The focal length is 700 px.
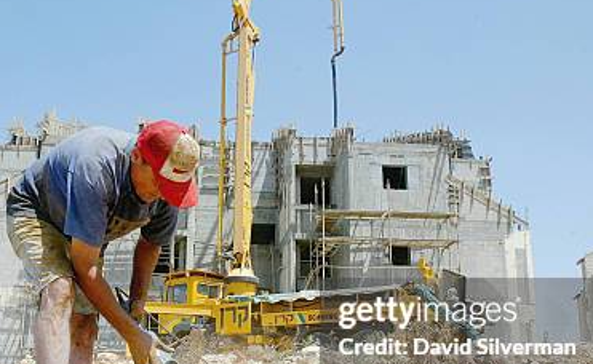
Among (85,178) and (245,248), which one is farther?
(245,248)

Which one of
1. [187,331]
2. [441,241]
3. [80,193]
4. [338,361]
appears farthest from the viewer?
[441,241]

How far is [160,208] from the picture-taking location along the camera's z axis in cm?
296

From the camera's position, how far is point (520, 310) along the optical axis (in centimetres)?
2358

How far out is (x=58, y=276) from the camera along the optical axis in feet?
8.29

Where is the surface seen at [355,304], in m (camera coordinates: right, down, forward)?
(1.17, 2.44, 13.88)

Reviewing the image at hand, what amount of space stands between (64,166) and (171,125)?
44cm

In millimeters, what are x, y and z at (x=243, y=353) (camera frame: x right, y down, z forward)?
(-986, 3226, 12867)

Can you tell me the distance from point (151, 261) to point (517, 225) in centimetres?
2418

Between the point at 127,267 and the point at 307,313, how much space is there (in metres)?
10.1

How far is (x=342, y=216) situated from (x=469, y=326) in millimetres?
12106

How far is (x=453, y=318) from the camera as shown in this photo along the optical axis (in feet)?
39.4

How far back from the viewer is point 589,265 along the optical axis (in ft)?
113

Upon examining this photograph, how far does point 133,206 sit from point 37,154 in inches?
935

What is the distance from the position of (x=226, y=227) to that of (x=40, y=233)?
21933 mm

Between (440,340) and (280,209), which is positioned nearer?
(440,340)

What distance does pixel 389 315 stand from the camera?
43.3 ft

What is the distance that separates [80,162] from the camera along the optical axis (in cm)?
246

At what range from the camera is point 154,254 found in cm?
309

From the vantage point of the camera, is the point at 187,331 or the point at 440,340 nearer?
the point at 440,340

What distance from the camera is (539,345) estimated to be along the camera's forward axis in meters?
14.8

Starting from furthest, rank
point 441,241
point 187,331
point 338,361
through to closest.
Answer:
point 441,241
point 187,331
point 338,361

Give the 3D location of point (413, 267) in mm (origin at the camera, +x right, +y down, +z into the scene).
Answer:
(3944, 2922, 23993)
